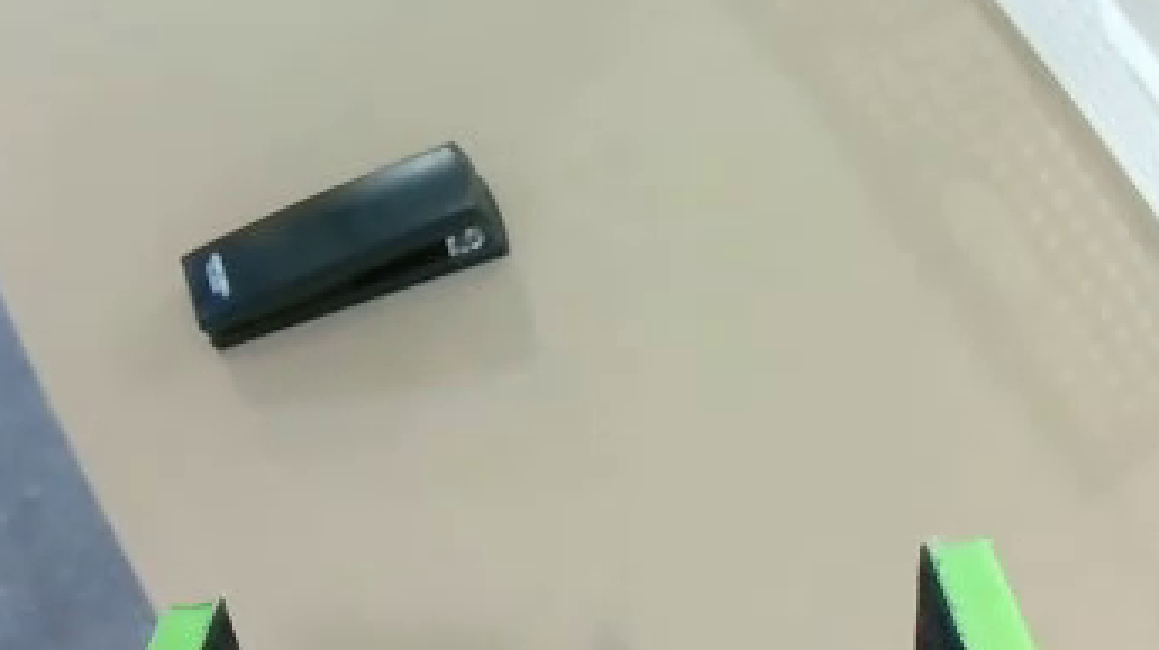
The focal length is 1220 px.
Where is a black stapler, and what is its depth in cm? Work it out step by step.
Location: (419, 220)
Opposite edges: (192, 294), (489, 195)
Apparent size = √((489 - 192)² + (294 - 195)²) = 313 px
Physical size ≈ 11.4 cm
Distance from the camera = focal length · physical size / apparent size = 1220 · 11.4 / 313 = 44.4 cm
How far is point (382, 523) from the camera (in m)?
0.443
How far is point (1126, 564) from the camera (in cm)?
42.3
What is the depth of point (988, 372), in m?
0.449
